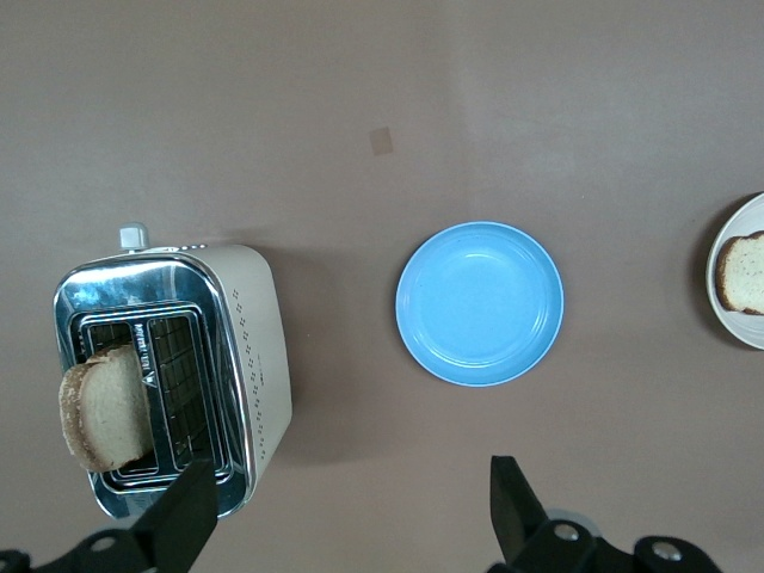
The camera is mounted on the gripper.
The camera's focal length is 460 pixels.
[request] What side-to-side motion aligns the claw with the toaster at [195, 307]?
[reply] Left 15.0 cm.
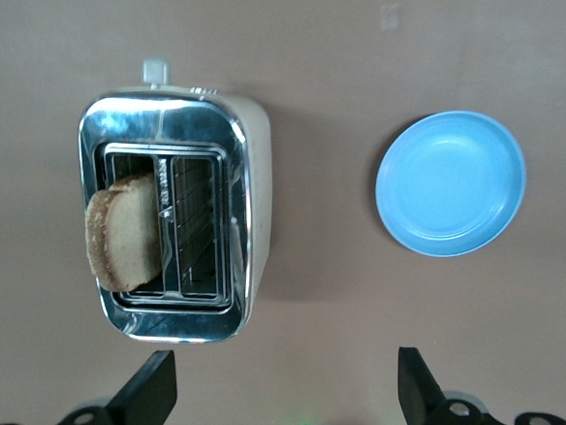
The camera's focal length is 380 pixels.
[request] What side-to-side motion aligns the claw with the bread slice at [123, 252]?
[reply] Left 15.5 cm.
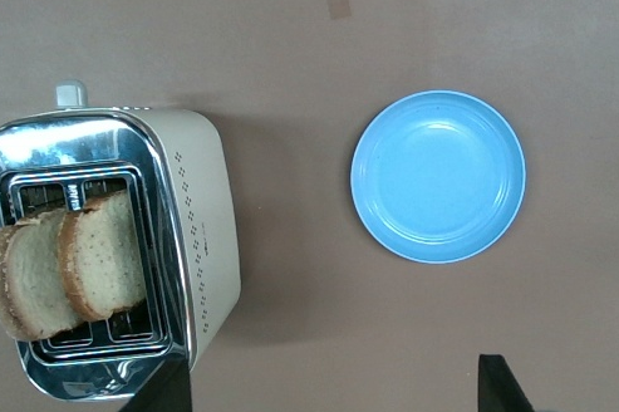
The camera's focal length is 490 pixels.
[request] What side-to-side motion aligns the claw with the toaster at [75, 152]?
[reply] Left 22.2 cm.
